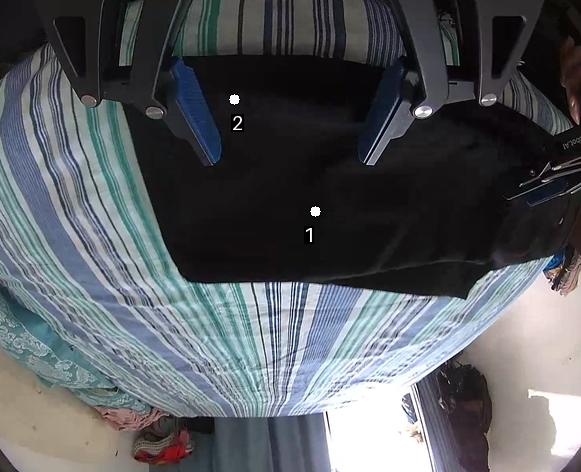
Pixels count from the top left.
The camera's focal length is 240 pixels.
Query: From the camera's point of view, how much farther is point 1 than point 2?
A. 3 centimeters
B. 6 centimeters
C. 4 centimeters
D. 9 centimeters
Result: B
